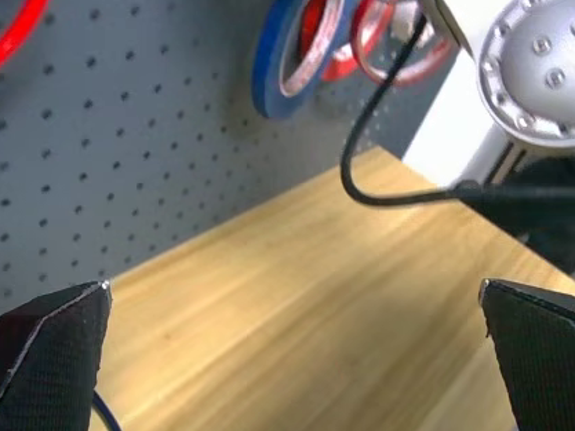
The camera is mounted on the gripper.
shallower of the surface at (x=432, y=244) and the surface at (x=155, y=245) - The surface at (x=155, y=245)
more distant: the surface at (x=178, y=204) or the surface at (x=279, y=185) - The surface at (x=279, y=185)
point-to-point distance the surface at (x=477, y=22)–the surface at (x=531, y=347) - 15.6 centimeters
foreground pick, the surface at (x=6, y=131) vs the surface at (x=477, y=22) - The surface at (x=477, y=22)
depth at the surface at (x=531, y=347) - 9.0 centimeters
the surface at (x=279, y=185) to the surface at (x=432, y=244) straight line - 16.8 centimeters
